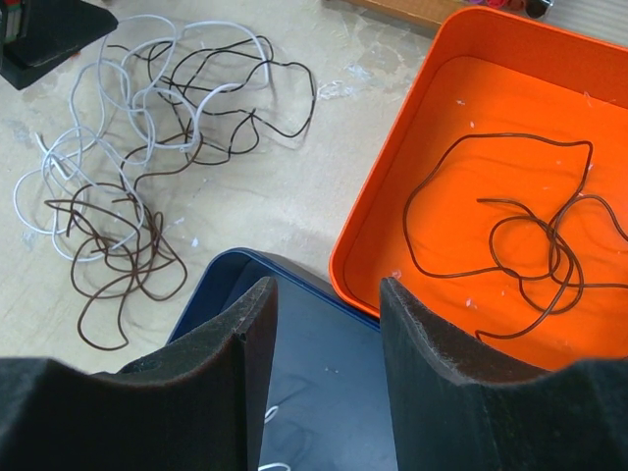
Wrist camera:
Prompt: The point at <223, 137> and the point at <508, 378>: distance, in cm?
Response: I'd say 30.1 centimeters.

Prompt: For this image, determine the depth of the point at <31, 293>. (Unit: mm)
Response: I'd say 356 millimeters.

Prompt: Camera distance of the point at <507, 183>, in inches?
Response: The camera is 10.8 inches from the point at <507, 183>.

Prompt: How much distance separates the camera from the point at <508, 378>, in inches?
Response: The camera is 2.5 inches from the point at <508, 378>.

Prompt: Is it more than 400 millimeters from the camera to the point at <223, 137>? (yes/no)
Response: no

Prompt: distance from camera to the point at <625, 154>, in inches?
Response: Around 10.2 inches.

